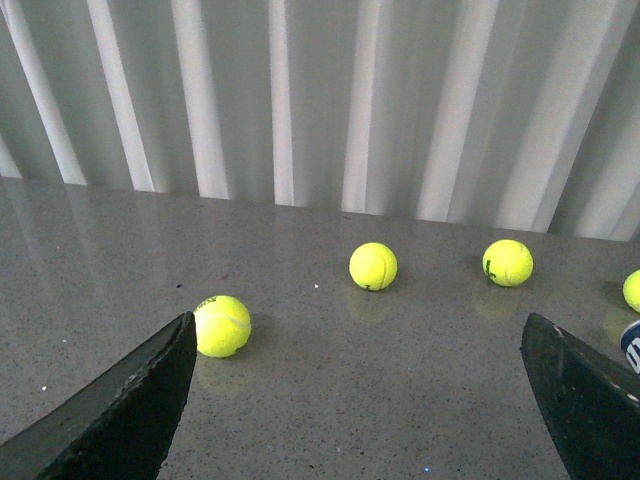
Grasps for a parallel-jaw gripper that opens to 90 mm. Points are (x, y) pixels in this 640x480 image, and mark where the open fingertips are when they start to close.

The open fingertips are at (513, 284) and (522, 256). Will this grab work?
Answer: Yes

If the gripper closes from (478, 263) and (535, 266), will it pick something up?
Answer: Yes

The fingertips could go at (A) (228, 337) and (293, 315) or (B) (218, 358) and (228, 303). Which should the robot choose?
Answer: B

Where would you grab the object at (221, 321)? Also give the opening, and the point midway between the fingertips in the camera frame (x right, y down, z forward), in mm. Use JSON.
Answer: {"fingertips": [[190, 332], [260, 324]], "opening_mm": 75, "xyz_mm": [-103, 91, 439]}

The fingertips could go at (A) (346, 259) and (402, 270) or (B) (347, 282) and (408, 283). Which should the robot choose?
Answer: A

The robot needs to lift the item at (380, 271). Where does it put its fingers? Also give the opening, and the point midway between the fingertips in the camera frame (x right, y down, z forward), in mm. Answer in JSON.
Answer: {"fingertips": [[342, 269], [404, 271]], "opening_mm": 86, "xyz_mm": [75, 34, 551]}

